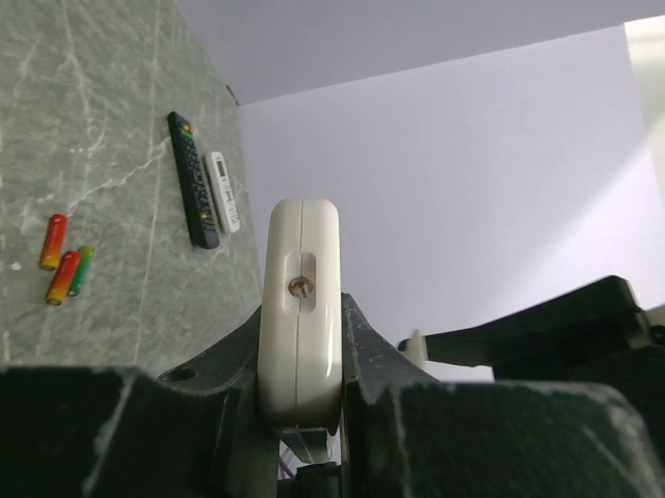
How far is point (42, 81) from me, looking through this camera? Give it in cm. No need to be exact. 32
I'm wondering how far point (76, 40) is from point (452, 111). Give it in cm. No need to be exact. 75
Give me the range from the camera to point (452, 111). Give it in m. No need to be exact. 0.91
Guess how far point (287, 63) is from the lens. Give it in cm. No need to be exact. 85
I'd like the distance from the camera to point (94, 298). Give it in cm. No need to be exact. 33
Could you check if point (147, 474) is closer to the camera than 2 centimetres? No.
